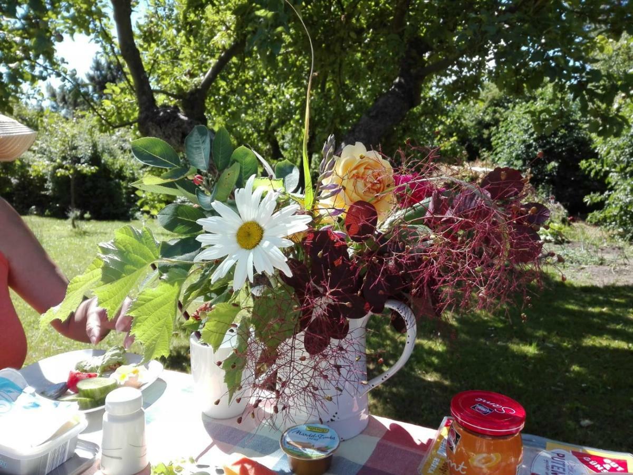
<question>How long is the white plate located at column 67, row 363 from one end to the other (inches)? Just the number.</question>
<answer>7.5</answer>
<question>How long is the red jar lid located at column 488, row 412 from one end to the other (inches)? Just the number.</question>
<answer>2.9</answer>
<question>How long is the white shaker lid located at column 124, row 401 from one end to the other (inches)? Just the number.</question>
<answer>1.5</answer>
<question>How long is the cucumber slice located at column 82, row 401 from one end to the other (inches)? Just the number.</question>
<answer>2.0</answer>
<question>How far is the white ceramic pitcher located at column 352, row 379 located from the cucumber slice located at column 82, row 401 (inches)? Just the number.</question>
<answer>13.1</answer>
